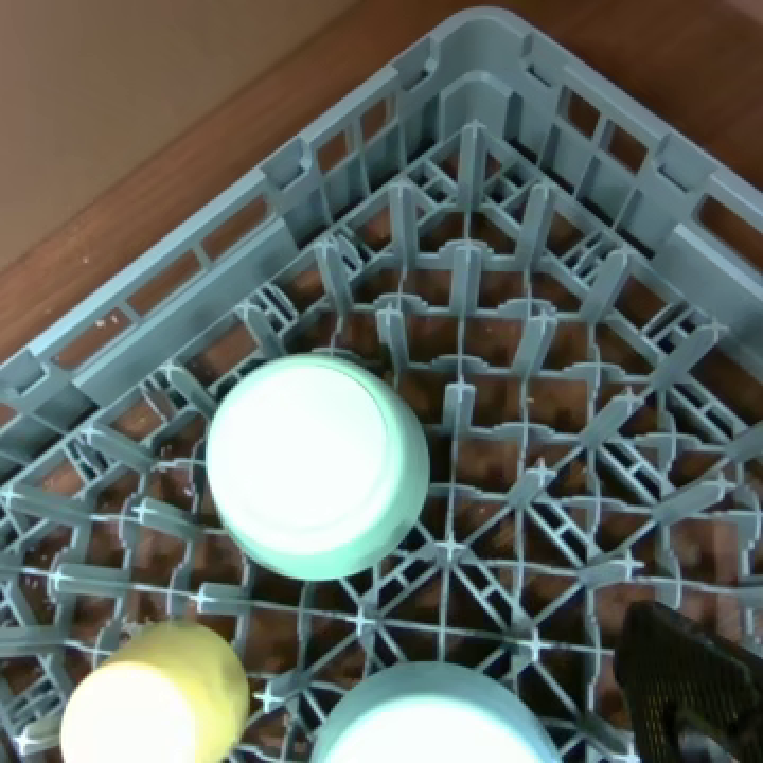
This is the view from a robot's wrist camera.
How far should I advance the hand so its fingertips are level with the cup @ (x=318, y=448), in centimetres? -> ~21.3 cm.
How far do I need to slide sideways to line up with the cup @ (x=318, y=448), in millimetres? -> Right 12 mm.
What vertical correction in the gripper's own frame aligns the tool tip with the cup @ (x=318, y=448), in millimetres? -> Down 95 mm.
